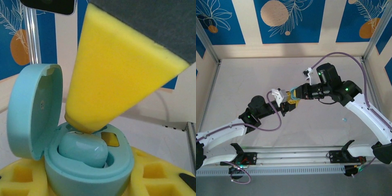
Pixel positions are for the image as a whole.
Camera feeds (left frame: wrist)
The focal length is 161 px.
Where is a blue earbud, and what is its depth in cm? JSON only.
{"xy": [83, 150], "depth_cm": 6.2}
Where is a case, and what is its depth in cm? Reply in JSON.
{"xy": [89, 176], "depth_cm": 5.5}
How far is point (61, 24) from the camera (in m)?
0.708
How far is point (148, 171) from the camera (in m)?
0.069
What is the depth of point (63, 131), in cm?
8.2
